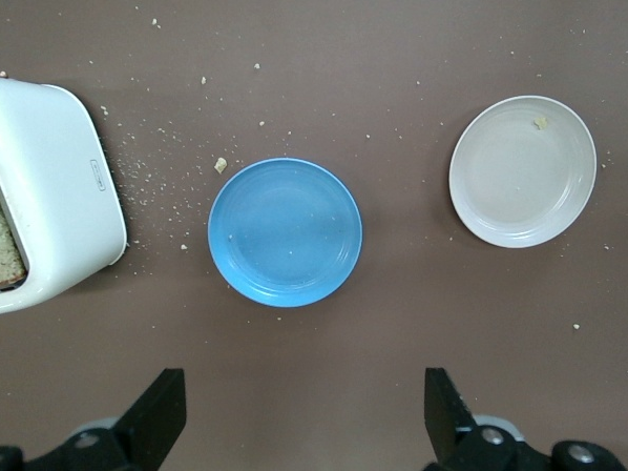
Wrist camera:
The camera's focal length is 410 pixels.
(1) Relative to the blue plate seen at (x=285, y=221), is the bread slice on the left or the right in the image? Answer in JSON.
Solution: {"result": "left"}
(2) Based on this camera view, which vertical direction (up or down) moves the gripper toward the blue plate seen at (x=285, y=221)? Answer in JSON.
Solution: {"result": "up"}
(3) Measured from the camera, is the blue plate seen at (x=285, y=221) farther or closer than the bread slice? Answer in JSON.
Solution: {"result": "farther"}
